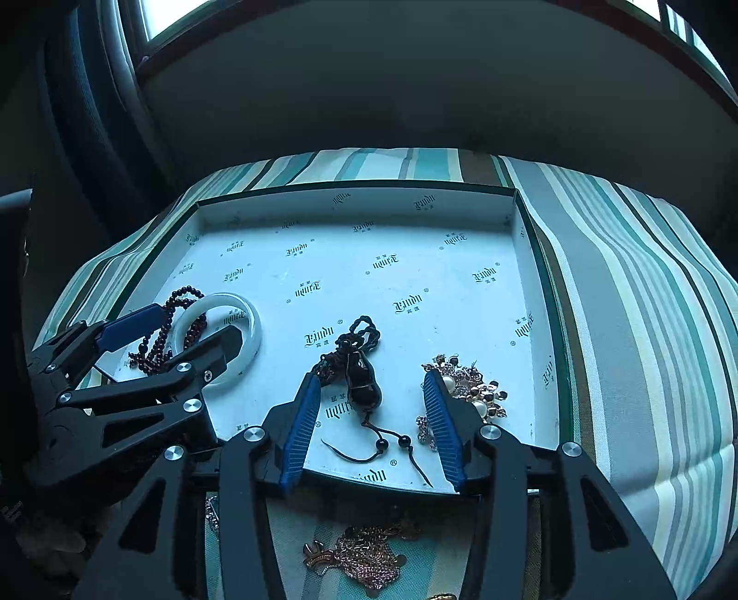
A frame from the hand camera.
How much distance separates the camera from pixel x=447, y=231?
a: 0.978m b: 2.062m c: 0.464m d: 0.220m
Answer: d: 0.220m
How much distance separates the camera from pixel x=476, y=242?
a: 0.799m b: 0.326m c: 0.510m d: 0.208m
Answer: d: 0.208m
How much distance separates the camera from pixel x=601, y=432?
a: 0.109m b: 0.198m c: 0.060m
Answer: a: 0.109m
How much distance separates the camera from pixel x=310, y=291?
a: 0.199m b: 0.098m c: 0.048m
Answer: a: 0.199m
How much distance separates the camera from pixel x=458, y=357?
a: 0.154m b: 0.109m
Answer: a: 0.154m
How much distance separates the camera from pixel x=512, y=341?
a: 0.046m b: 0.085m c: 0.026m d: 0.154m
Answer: d: 0.154m
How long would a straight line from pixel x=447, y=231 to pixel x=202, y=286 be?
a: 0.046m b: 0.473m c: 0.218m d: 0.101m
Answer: c: 0.218m
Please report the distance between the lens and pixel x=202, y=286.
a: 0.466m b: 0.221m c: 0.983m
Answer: b: 0.221m
